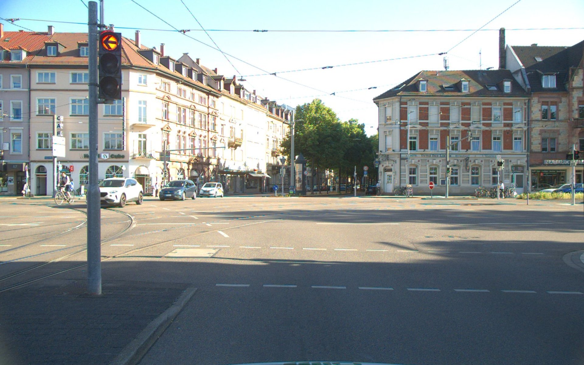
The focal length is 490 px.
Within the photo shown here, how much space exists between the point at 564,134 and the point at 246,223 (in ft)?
178

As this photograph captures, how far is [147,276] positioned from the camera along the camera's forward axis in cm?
737

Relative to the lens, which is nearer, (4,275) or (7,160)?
(4,275)

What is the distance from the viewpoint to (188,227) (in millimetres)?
15096

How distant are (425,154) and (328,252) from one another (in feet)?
163

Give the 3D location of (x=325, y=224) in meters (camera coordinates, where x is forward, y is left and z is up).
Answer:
(16.30, -0.95, -1.43)

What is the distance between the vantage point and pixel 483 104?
58.1 metres

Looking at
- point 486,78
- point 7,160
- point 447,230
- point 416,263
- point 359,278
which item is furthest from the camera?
point 486,78

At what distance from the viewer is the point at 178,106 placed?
213ft

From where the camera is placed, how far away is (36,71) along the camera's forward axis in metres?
57.0

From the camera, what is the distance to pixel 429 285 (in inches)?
286

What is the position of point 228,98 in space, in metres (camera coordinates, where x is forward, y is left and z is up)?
(79.88, 11.06, 12.60)

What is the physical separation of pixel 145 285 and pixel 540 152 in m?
60.2

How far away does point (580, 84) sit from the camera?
189 feet

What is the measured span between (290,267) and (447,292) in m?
2.69

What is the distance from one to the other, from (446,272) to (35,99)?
59.6 meters

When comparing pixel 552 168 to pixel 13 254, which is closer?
pixel 13 254

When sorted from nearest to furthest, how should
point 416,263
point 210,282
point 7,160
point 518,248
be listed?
1. point 210,282
2. point 416,263
3. point 518,248
4. point 7,160

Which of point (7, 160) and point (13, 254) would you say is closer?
point (13, 254)

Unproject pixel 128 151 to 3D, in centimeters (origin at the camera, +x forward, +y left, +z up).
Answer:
(5716, 1954, 318)

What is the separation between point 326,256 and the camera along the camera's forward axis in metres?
9.65

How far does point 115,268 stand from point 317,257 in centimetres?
376

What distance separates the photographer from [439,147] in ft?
190
